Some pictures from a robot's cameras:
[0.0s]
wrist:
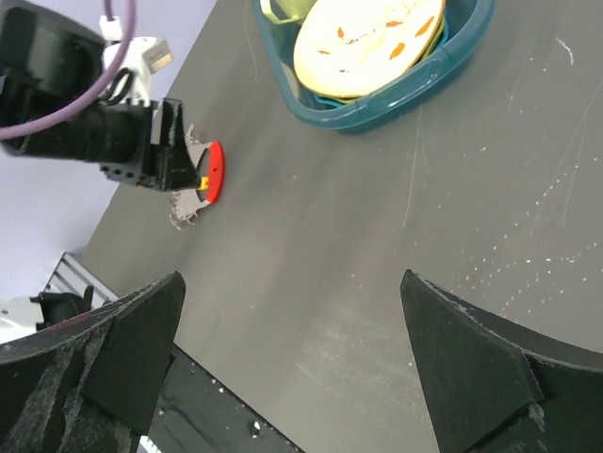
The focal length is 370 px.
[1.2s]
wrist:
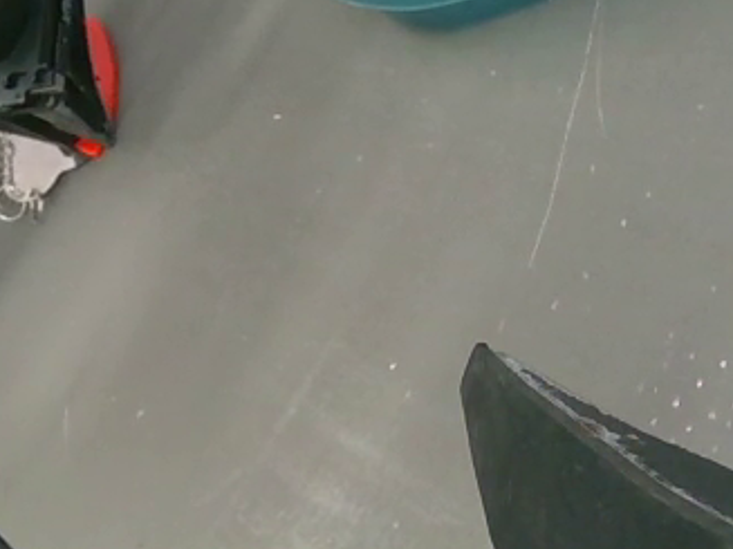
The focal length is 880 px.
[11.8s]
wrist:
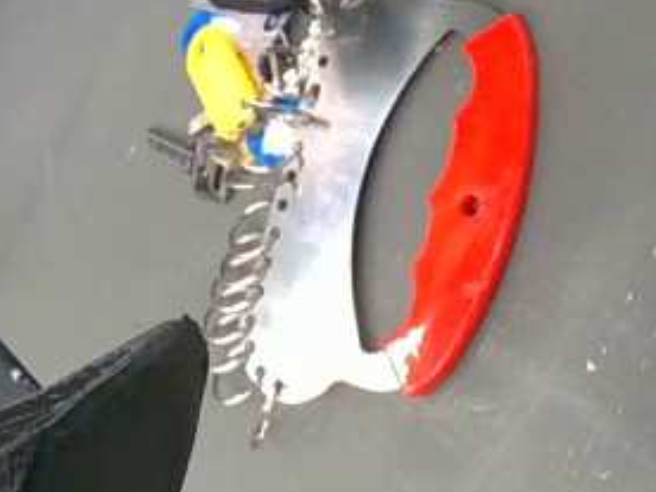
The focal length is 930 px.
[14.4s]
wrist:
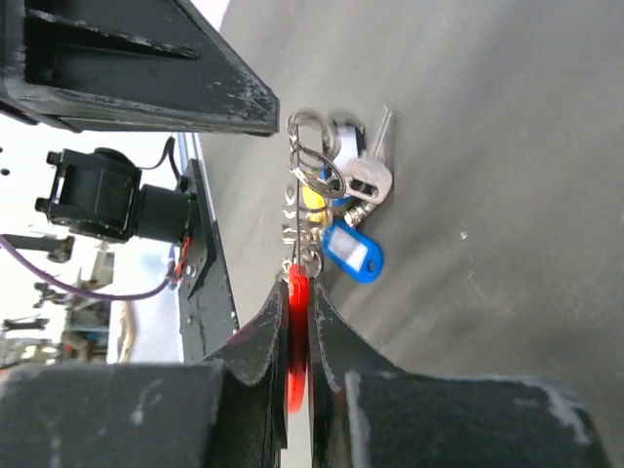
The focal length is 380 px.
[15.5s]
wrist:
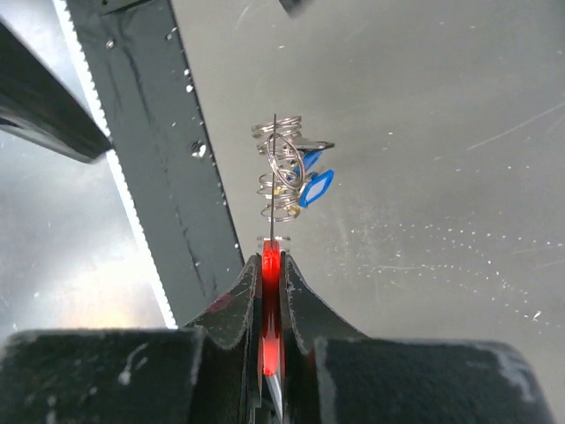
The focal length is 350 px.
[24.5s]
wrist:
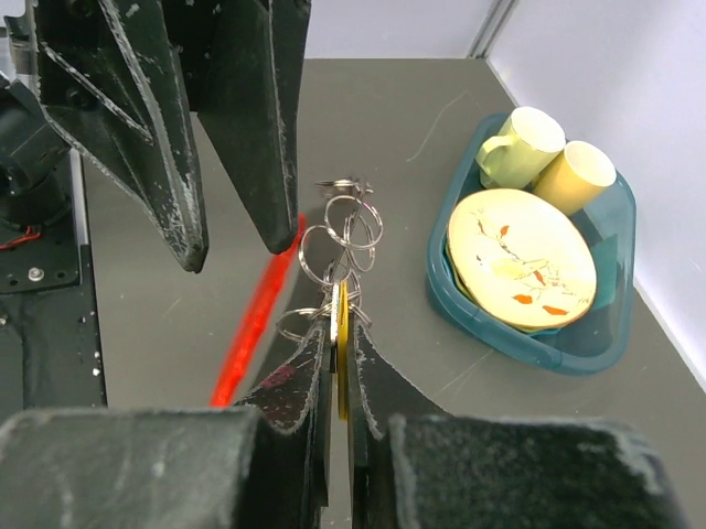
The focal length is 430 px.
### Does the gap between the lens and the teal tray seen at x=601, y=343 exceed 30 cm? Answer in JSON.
{"answer": true}

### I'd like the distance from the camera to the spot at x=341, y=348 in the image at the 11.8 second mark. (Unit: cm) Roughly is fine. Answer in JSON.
{"answer_cm": 30}

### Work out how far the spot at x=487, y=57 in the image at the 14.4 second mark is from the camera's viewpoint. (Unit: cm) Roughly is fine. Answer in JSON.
{"answer_cm": 16}

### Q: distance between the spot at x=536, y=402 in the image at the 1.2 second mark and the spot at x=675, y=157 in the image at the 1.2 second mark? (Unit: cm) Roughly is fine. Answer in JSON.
{"answer_cm": 32}

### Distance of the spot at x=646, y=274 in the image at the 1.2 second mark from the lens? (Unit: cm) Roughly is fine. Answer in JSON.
{"answer_cm": 40}

